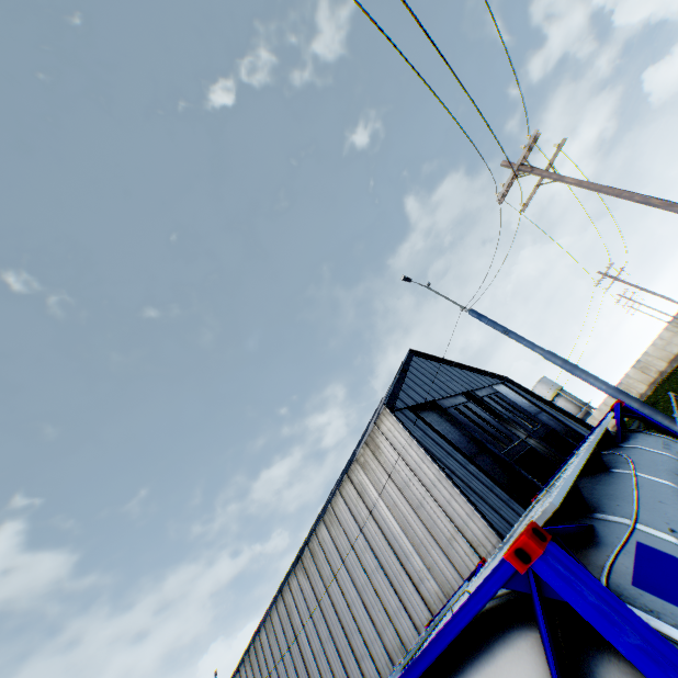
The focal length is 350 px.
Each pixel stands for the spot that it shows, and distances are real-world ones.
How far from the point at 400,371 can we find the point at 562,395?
45.4 m

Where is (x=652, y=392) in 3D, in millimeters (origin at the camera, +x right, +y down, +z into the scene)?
(39170, 6839, 43970)

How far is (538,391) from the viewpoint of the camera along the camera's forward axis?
60.8 metres

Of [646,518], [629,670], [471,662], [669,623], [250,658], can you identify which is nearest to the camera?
[629,670]

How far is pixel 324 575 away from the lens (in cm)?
2367

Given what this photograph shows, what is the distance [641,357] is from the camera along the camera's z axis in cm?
4749

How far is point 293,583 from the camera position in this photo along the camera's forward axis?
26411 mm

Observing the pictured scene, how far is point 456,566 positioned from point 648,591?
659 inches

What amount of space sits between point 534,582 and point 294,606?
30495mm

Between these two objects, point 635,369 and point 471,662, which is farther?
point 635,369

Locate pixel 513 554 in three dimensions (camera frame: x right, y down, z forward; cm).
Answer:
(109, 136, 218)

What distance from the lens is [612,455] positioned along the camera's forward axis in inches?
208

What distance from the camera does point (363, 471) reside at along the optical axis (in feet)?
71.8

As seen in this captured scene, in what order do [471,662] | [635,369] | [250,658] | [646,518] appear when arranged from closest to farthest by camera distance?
1. [471,662]
2. [646,518]
3. [250,658]
4. [635,369]

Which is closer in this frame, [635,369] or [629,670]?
[629,670]

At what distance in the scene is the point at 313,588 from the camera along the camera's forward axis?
24368 mm

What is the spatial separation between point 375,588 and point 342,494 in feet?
17.9

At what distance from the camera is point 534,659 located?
227cm

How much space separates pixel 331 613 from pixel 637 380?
49561 millimetres

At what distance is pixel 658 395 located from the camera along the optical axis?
35.4 meters

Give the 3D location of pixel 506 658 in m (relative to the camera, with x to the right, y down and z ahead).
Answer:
(1.15, 2.20, 2.39)

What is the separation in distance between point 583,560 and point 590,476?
234 centimetres
